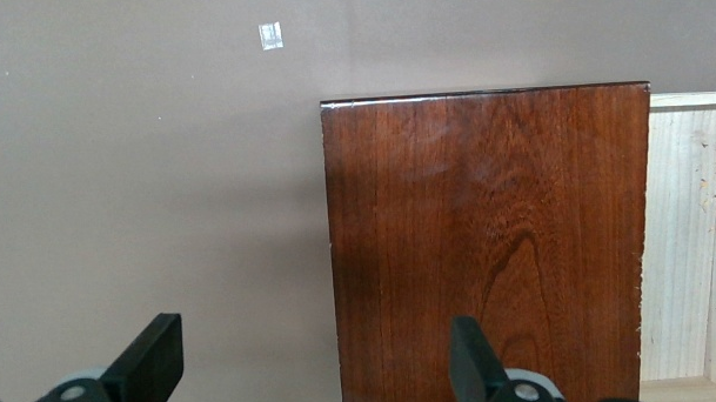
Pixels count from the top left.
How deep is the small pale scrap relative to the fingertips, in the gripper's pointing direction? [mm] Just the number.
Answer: 389
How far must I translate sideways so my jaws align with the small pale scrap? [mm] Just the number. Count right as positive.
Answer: -80
